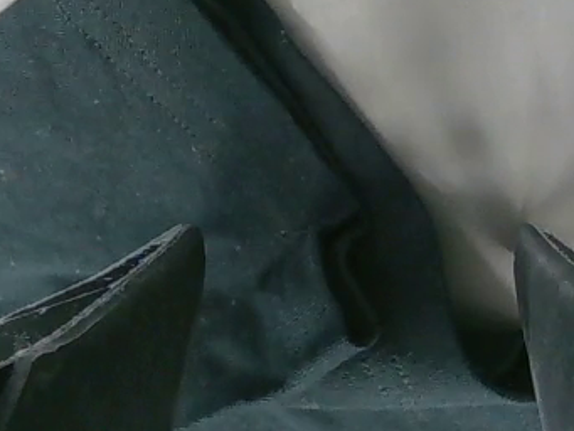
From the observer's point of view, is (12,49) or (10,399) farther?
(12,49)

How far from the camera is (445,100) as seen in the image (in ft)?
0.43

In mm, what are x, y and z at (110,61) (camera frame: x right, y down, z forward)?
(-38, -33, 145)

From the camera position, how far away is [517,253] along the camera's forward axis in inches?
5.57

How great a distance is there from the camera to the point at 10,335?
3.61 inches

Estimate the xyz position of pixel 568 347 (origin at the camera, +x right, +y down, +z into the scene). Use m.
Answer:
(0.047, 0.022, 0.108)

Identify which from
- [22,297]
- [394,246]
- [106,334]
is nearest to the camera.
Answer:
[106,334]

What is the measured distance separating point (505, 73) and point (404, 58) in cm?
2.1

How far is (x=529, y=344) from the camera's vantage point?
0.13 metres

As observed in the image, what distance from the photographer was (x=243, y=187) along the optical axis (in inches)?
5.98

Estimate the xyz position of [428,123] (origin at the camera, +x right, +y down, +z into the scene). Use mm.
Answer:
(30, -19, 137)

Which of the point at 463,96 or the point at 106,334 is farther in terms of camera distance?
the point at 463,96

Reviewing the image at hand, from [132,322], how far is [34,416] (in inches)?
1.16

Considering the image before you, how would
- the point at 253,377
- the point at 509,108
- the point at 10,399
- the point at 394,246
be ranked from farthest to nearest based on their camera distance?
the point at 253,377 > the point at 394,246 > the point at 509,108 > the point at 10,399

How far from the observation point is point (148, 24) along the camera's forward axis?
137 millimetres

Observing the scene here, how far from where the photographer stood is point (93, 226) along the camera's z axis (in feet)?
0.57

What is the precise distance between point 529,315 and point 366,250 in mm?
39

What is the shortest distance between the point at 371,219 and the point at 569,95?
51 millimetres

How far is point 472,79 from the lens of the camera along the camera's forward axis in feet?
0.42

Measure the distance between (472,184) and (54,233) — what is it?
0.11 m

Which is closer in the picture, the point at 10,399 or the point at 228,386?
the point at 10,399

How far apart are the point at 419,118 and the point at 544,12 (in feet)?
0.11

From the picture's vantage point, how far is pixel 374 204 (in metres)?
0.15
